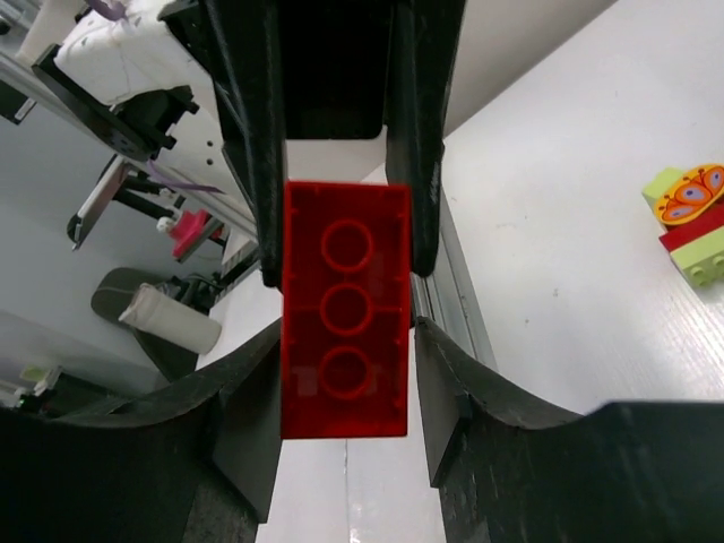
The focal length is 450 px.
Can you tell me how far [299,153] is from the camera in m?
0.830

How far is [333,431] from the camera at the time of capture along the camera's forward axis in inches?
4.57

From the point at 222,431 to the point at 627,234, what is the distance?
0.443 meters

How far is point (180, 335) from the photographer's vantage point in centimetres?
92.7

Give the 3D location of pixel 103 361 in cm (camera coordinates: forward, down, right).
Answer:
(264.7, 56.1, -161.7)

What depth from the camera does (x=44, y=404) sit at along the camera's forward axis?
7.705ft

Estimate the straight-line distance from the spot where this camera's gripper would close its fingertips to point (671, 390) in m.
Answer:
0.303

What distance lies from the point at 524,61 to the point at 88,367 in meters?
2.887

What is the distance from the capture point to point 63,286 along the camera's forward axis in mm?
2521

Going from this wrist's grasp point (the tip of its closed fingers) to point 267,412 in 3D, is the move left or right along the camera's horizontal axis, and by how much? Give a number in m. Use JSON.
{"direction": "left", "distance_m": 0.020}

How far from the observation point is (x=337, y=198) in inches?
4.45

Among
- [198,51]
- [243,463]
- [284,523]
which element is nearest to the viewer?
[243,463]

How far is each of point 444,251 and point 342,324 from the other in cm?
50.1

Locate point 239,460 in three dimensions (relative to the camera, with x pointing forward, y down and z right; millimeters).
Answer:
(87, 38, -26)

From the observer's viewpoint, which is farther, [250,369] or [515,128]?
[515,128]

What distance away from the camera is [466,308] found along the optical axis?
52.4 centimetres

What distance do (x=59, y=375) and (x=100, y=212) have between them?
214.0 cm

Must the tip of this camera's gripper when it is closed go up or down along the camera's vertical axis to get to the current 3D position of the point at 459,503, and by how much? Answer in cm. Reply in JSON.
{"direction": "down", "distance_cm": 2.1}

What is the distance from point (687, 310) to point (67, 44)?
0.542 meters

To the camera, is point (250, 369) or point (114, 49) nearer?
point (250, 369)

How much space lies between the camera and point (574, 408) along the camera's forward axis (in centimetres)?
37.4

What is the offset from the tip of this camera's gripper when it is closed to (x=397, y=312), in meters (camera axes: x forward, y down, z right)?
(-0.030, -0.007, 0.013)

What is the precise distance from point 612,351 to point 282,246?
0.358m

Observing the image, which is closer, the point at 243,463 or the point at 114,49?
the point at 243,463

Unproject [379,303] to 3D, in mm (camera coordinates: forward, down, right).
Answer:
(119, 9, 2)

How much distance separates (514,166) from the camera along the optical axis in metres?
0.588

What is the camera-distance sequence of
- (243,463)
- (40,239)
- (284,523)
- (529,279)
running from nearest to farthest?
1. (243,463)
2. (529,279)
3. (284,523)
4. (40,239)
